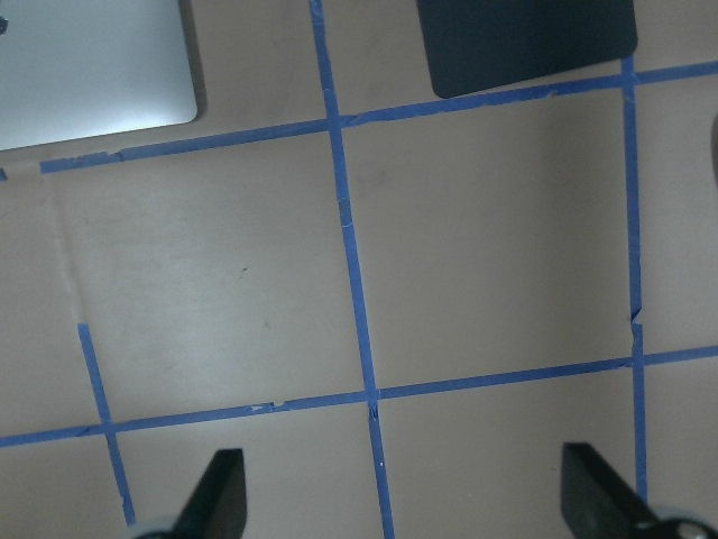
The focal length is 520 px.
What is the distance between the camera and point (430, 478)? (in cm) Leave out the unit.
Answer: 49.3
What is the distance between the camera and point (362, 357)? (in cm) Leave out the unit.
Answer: 47.0
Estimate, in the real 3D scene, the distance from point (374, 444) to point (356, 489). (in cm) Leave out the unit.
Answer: 5.0
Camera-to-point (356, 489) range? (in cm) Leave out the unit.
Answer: 49.6
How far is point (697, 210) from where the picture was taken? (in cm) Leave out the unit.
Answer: 43.9
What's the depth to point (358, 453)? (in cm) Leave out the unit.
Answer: 48.9
